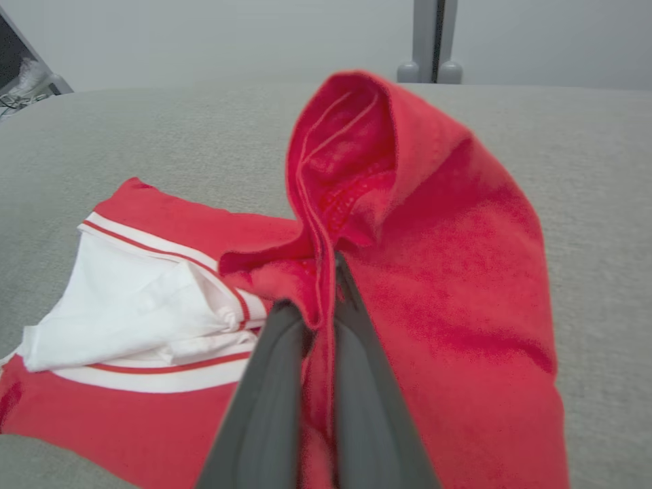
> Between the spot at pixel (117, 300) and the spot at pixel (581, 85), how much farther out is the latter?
The depth gap between the spot at pixel (117, 300) and the farther spot at pixel (581, 85) is 31.2 cm.
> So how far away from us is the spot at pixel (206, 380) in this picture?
The spot at pixel (206, 380) has a depth from the camera of 17.0 cm.
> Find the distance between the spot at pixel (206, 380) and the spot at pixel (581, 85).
The distance separating the spot at pixel (206, 380) and the spot at pixel (581, 85) is roughly 65.5 cm.
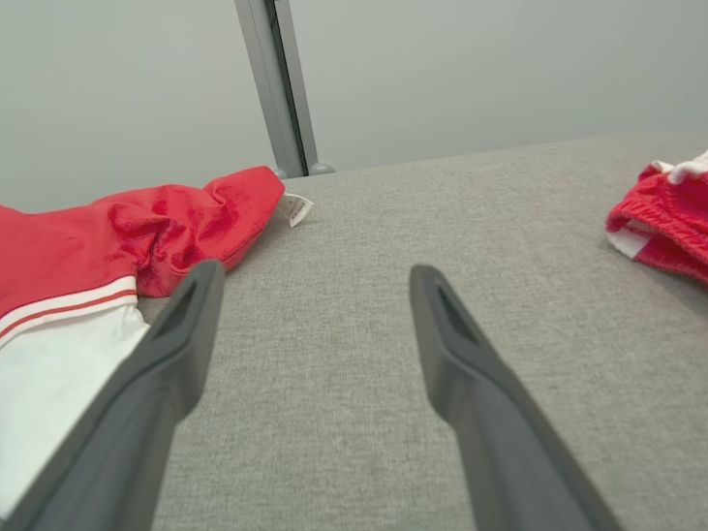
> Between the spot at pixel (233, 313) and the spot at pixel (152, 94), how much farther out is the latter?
The depth gap between the spot at pixel (233, 313) and the farther spot at pixel (152, 94) is 38.5 cm.
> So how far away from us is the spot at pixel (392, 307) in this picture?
The spot at pixel (392, 307) has a depth from the camera of 24.2 cm.
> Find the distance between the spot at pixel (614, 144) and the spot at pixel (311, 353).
The distance separating the spot at pixel (614, 144) and the spot at pixel (311, 353) is roughly 30.5 cm.
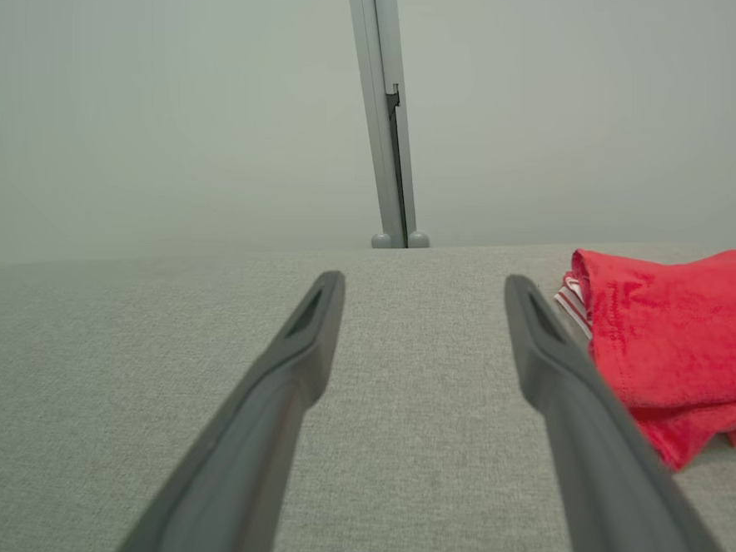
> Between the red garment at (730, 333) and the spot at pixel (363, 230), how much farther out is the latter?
The depth gap between the red garment at (730, 333) and the farther spot at pixel (363, 230) is 57.4 cm.
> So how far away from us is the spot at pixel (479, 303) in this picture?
The spot at pixel (479, 303) has a depth from the camera of 34.3 cm.
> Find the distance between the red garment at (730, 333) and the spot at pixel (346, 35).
The distance separating the red garment at (730, 333) and the spot at pixel (346, 35) is roughly 61.1 cm.
